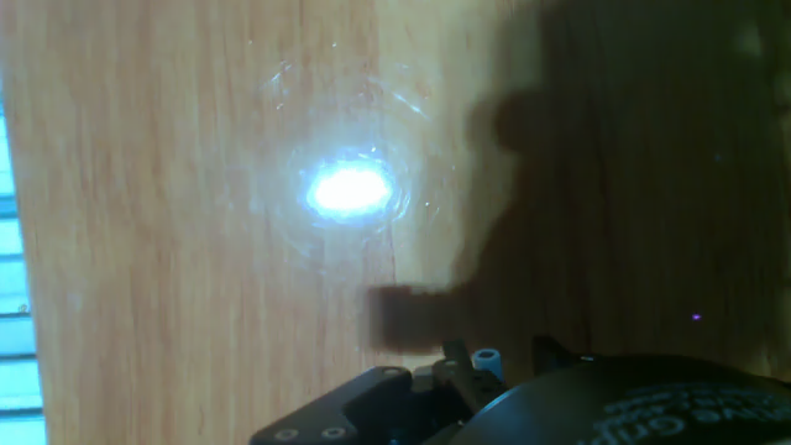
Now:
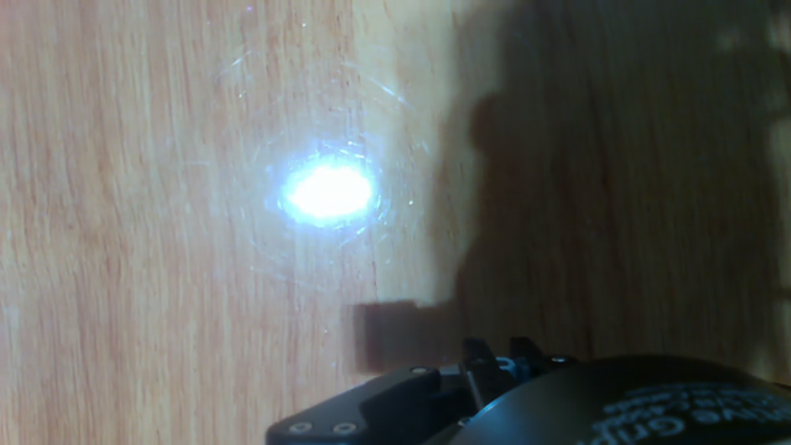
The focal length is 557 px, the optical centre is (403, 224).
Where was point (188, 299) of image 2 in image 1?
[229, 288]
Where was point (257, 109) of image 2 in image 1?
[292, 120]
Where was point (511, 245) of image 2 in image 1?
[517, 242]
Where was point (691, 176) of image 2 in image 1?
[683, 180]
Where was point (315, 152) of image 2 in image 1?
[342, 158]
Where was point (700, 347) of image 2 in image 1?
[692, 338]
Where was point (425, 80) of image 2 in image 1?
[441, 94]
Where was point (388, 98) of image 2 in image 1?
[407, 110]
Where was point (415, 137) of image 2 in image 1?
[432, 145]
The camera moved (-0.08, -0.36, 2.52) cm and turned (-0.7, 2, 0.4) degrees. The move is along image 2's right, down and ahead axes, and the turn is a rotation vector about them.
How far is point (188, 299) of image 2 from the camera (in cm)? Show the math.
In image 1: (229, 288)
Lens distortion: small
Without the rotation = (229, 288) rotated by (0.7, -2, -0.4) degrees = (208, 283)
Parallax in x = 208 - 188 = 20 px
Pixels from centre = 208 - 403 = -195 px
Depth = (focal length × move right - pixels from centre × move ahead) / parallax = (557 × (-0.08) - (-195) × 2.52) / 20 = (-44.56 - (-491.4)) / 20 = 446.84 / 20 = 22.3 cm
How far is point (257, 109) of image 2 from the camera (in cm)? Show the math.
In image 1: (292, 120)
Lens distortion: small
Without the rotation = (292, 120) rotated by (0.7, -2, -0.4) degrees = (271, 113)
Parallax in x = 271 - 257 = 14 px
Pixels from centre = 271 - 403 = -132 px
Depth = (focal length × move right - pixels from centre × move ahead) / parallax = (557 × (-0.08) - (-132) × 2.52) / 14 = (-44.56 - (-332.64)) / 14 = 288.08 / 14 = 20.6 cm
